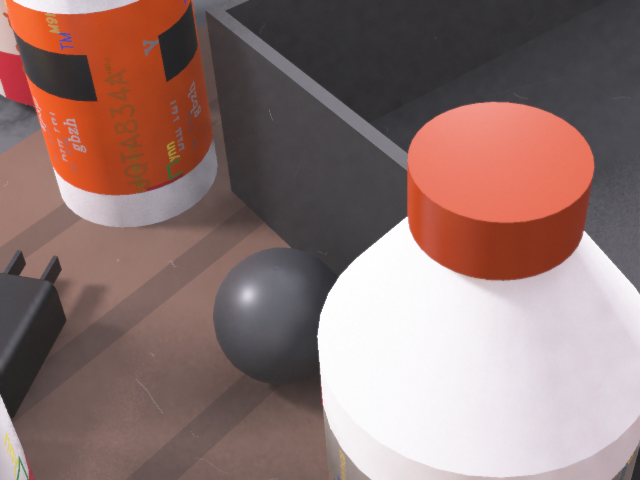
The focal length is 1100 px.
Depth of pixel (311, 454) from the viewer, in cm? Round it. Format: JSON Answer: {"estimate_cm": 31}
Taking 40 cm as the threshold, is the bottle located at (485, 318) beyond it from the camera? Format: JSON Answer: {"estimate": false}
what depth is the ball located at (273, 314) at
[cm] Round it. Format: JSON Answer: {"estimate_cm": 30}
